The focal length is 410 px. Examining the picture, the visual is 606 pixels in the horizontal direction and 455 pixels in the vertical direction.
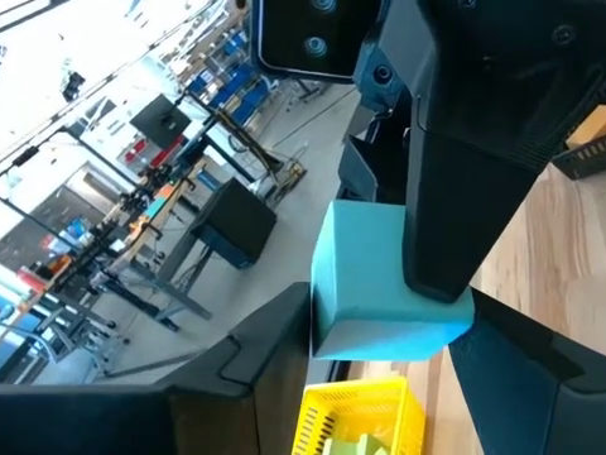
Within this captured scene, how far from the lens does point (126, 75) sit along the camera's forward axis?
4.765 m

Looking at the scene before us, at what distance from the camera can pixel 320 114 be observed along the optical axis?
539.4cm

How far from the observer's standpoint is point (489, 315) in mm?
80

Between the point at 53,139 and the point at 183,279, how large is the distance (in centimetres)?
207.7

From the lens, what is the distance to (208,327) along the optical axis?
11.834 ft

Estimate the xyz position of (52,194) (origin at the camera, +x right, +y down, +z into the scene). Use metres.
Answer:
(-2.565, -0.343, 4.458)

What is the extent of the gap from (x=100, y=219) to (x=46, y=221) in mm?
483

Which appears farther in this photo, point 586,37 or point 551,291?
point 551,291

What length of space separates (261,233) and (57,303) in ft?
7.162

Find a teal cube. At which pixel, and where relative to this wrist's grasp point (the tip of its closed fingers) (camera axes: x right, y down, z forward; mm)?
(373, 285), offset (-7, -9, -27)

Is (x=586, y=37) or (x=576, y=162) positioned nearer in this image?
(x=586, y=37)

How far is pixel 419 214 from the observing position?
8.1cm

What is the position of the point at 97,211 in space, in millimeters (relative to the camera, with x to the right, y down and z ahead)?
(-2186, -168, 4607)

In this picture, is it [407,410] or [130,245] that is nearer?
[407,410]

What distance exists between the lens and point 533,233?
0.464m

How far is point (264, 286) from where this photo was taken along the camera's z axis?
3.366 meters

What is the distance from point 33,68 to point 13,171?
1.061 metres

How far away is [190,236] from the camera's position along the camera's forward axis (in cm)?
372.9
